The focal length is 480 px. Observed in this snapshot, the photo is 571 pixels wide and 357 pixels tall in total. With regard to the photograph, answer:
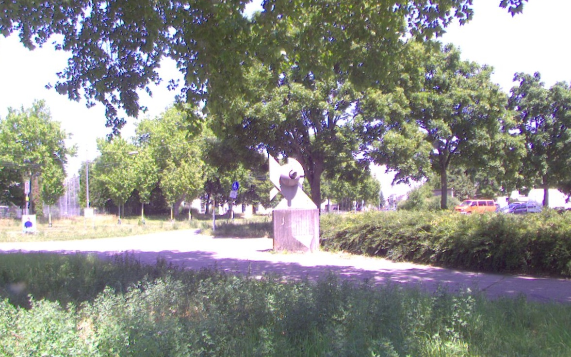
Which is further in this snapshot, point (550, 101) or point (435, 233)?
point (550, 101)

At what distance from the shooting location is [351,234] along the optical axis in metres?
15.2

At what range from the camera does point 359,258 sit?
13.9 m

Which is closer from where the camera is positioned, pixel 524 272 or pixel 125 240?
pixel 524 272

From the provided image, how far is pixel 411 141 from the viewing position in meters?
22.3

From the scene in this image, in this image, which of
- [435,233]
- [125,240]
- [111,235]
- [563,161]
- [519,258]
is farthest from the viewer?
[563,161]

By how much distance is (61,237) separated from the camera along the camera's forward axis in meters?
24.4

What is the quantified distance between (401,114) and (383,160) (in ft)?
7.74

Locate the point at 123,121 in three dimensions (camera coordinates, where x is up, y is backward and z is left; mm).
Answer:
(1565, -13624, 4669)

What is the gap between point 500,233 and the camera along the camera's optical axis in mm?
10620

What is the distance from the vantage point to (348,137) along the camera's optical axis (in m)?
21.4

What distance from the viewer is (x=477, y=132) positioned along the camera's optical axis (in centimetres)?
2685

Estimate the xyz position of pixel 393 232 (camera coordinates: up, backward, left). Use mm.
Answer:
(-1491, -13640, -3051)

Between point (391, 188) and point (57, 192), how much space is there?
31.0 meters

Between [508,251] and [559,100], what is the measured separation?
81.4 ft

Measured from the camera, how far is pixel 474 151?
88.4ft

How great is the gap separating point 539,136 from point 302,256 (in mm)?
22797

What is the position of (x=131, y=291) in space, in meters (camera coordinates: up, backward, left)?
(-1.63, -6.92, 2.32)

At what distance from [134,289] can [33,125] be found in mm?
51799

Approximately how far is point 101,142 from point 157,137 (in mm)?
7420

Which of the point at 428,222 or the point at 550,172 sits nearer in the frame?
the point at 428,222

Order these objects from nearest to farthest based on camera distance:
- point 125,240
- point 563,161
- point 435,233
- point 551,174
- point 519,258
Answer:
point 519,258 < point 435,233 < point 125,240 < point 563,161 < point 551,174

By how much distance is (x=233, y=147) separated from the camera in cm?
2359
